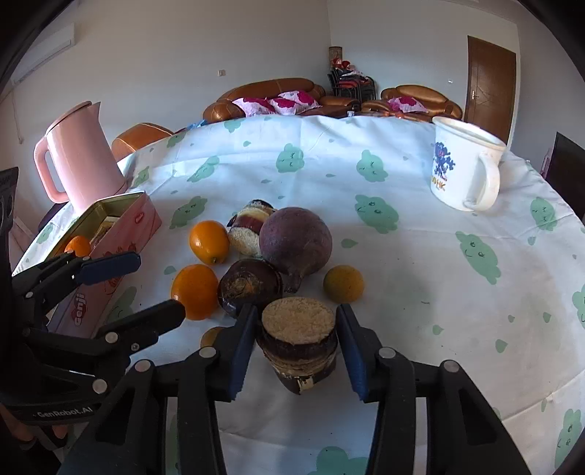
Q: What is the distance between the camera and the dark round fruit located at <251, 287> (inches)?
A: Close to 5.3 in.
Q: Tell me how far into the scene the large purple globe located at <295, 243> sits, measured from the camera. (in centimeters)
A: Roughly 14.1 cm from the viewpoint.
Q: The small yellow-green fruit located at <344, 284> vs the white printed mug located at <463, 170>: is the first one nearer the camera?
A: yes
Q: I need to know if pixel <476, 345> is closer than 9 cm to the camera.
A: no
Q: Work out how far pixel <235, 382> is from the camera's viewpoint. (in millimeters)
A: Pixel <235, 382> sits about 71 mm away.
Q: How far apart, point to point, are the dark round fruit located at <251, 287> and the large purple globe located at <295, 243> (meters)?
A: Roughly 0.039 m in a straight line.
